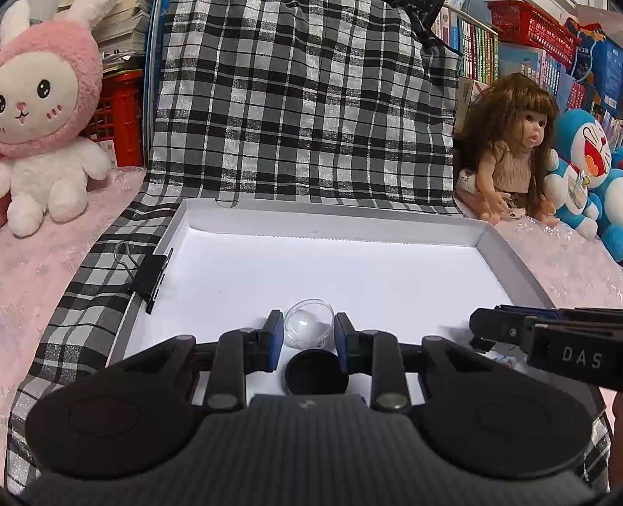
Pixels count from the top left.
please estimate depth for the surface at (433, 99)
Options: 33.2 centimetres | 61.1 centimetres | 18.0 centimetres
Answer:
33.2 centimetres
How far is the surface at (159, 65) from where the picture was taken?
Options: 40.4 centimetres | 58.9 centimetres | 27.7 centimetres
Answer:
27.7 centimetres
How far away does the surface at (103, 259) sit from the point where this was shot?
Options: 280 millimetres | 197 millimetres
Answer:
197 millimetres
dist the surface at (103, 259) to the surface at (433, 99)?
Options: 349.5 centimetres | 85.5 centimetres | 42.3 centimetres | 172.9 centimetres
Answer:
42.3 centimetres
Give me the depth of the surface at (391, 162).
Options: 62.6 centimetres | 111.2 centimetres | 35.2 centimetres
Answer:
35.2 centimetres
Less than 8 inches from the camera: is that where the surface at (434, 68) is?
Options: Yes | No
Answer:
No
